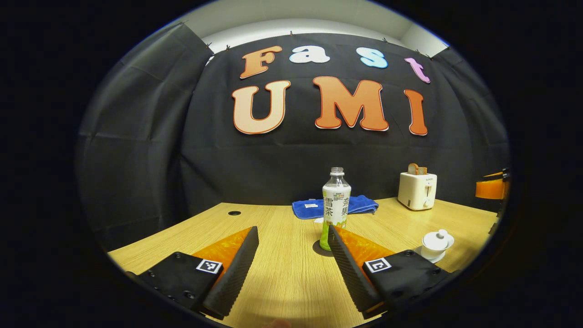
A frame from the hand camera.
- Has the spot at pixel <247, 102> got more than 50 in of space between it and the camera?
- No.
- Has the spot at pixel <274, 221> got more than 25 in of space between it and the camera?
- No.
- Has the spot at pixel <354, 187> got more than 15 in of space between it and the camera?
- Yes.
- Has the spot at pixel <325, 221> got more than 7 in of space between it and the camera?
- Yes.
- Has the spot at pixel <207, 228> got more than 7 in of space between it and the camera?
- Yes.
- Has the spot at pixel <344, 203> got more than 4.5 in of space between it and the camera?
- Yes.
